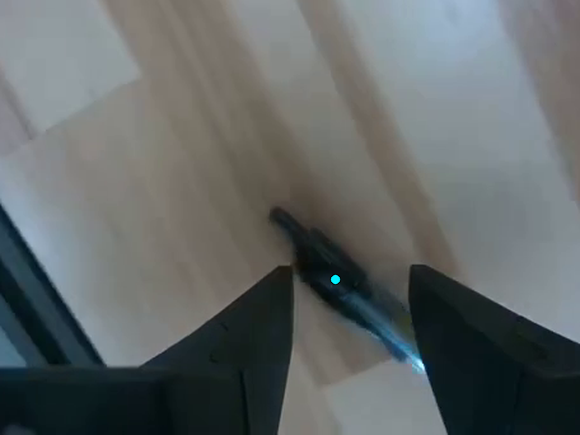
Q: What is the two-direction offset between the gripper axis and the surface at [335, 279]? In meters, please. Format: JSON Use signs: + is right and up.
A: {"right_m": -0.004, "up_m": -0.002}
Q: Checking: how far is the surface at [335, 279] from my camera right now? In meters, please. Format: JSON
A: {"value_m": 0.111}
